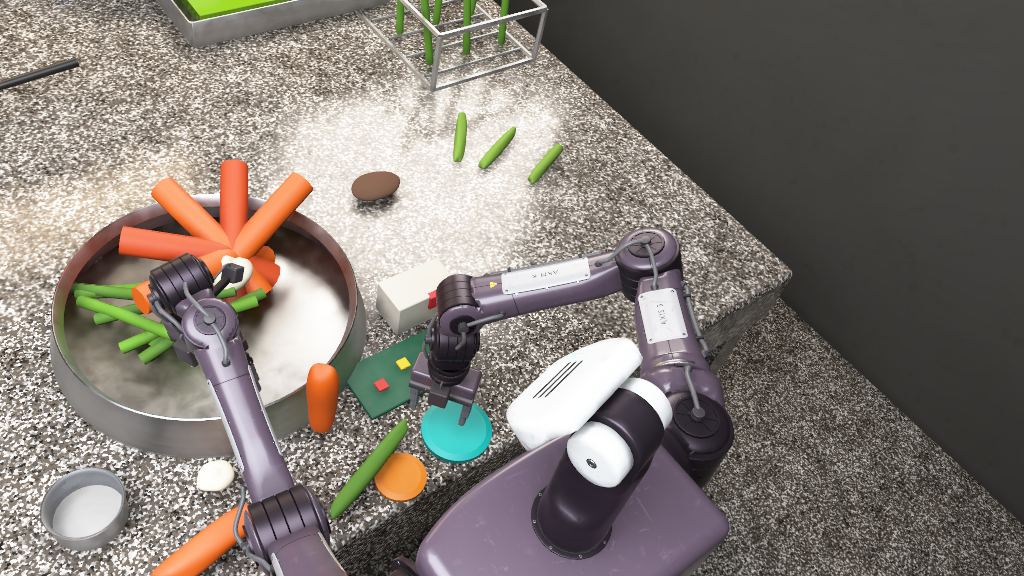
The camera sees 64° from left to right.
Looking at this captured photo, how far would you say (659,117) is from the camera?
3.140 meters

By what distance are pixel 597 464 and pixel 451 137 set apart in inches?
58.28

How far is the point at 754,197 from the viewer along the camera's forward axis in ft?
9.576

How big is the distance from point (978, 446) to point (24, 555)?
259.5 centimetres

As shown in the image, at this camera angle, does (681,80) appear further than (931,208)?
Yes

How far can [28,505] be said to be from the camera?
127.1 cm

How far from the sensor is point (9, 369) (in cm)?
140.9

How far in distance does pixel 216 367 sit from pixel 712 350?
4.611 ft

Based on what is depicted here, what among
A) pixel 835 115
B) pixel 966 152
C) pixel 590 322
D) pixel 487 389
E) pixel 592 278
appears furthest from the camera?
pixel 835 115

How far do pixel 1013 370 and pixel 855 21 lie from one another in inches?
44.21

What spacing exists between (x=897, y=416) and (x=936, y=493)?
0.915 feet

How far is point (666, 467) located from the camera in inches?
33.48

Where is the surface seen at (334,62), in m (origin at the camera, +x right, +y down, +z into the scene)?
(-0.460, -0.585, 2.115)

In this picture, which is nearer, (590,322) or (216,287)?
(216,287)

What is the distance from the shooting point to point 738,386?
8.871 ft

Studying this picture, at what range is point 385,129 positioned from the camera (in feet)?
6.512

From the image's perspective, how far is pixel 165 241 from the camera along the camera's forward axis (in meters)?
1.469

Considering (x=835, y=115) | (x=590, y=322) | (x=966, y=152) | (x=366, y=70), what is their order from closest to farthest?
(x=590, y=322)
(x=366, y=70)
(x=966, y=152)
(x=835, y=115)

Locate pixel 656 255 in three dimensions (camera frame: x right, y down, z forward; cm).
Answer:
(20.2, -4.6, 114.2)

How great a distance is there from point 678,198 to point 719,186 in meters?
1.083

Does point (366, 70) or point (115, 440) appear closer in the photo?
point (115, 440)

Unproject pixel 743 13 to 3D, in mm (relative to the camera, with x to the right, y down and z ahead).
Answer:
(757, -897, 2665)

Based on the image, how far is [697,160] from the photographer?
306.9 cm
